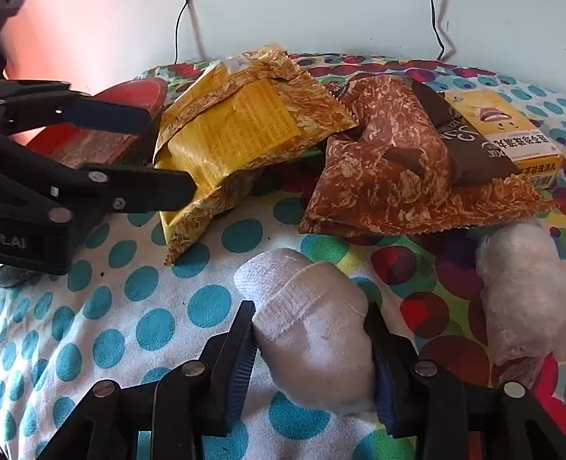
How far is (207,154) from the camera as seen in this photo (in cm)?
14.5

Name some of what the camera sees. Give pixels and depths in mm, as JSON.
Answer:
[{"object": "rolled white sock", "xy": [309, 317], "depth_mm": 96}]

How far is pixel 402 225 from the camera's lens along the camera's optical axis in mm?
98

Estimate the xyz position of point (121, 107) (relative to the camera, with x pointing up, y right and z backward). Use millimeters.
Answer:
(74, -99, -158)

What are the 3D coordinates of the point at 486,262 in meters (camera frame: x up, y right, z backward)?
(-0.014, 0.085, -0.108)

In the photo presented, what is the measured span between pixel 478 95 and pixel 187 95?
0.655 ft

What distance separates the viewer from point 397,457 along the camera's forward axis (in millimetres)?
83

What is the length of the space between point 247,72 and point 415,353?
0.153 meters

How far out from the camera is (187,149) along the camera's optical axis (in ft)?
0.497

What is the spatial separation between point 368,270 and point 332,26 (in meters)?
0.334

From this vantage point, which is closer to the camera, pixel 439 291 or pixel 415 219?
pixel 415 219

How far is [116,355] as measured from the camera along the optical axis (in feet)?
0.452

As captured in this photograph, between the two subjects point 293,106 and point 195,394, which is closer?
point 195,394

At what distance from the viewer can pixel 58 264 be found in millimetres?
73

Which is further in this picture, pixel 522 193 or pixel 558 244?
pixel 558 244

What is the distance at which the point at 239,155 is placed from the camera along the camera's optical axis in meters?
0.138

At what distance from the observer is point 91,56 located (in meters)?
0.553

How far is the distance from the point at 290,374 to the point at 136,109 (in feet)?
0.557
